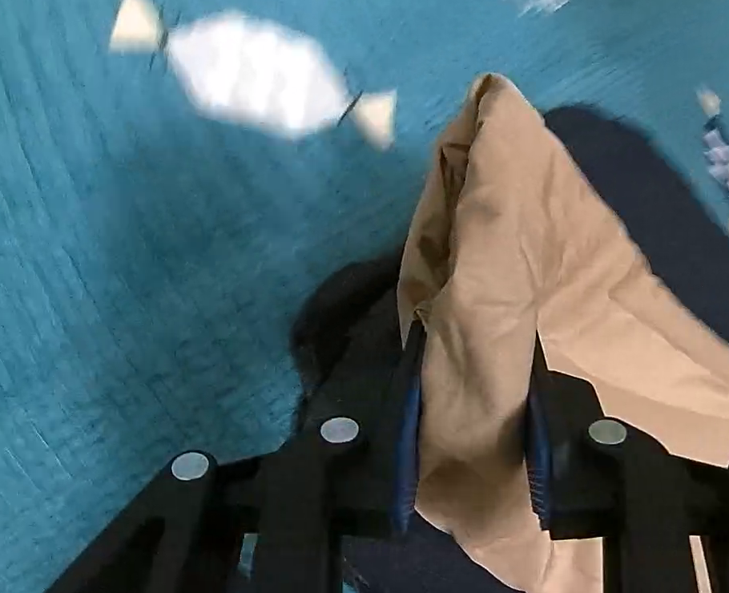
Where along the depth axis is the spot at (631, 12), counting from the camera, in cm? Reply in plain English.

Roughly 35.2 cm from the viewpoint.

What's the 3D distance the spot at (337, 313) to the spot at (184, 466), in cm? Reply in plain English.

Roughly 13.8 cm in a straight line.

The spot at (344, 158) is how far from the camera, in cm? Reply in plain English.

The camera is 23.1 cm from the spot at (344, 158).

the spot at (184, 466) further from lens than the spot at (106, 178)

no

camera to the spot at (346, 304) distance pls
I need it in cm. Reply in plain English.

About 21.4 cm from the camera.

how about the spot at (229, 554), is it farther than 10 cm from the camera

no

How far away does the spot at (337, 313) sit from the point where this was shot, in cm? Reply in plain English.

About 21.2 cm from the camera.

